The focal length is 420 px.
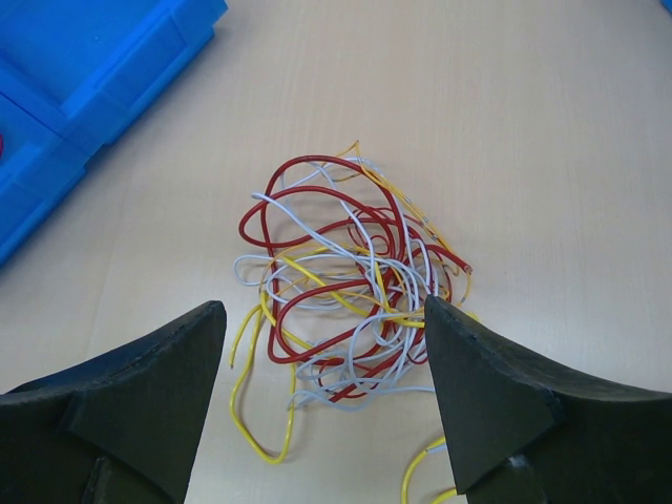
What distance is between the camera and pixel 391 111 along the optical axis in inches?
11.41

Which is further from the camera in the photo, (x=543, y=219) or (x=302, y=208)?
(x=302, y=208)

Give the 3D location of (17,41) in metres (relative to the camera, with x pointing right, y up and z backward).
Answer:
(-0.292, 0.194, -0.374)

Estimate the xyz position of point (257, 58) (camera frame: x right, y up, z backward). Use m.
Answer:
(-0.063, 0.155, -0.325)

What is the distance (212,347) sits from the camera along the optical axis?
133mm

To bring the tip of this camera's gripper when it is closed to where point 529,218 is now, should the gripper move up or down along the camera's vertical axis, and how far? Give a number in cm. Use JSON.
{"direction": "up", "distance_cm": 4.1}

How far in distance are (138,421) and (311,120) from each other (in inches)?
9.96

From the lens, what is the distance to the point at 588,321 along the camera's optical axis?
0.231m

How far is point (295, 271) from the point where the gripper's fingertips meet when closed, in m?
0.123

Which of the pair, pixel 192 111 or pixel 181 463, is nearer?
pixel 181 463

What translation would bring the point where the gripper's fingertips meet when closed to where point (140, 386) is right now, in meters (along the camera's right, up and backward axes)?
(-0.036, -0.008, 0.063)

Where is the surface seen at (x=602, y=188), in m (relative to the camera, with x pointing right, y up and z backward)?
(0.160, 0.040, -0.250)

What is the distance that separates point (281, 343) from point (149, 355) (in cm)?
13.3

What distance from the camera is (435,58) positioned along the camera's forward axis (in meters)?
0.295

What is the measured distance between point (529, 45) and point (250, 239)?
23.4 cm

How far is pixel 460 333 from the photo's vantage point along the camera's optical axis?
10.7 centimetres

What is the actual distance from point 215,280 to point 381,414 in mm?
136

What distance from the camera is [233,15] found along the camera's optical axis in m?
0.342

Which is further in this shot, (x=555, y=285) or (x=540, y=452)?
(x=555, y=285)

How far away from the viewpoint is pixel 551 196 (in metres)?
0.254

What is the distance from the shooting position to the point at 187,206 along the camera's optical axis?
0.980 ft

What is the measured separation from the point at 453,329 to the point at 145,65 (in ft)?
0.944

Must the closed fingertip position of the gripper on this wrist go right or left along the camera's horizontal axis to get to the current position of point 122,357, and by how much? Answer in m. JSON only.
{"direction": "left", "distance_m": 0.043}

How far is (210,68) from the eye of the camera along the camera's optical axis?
1.083ft

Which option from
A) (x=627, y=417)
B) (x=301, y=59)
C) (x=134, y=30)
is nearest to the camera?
(x=627, y=417)

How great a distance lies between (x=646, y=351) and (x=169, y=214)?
1.016 feet

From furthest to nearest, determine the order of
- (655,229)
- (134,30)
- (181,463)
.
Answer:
(134,30) > (655,229) > (181,463)
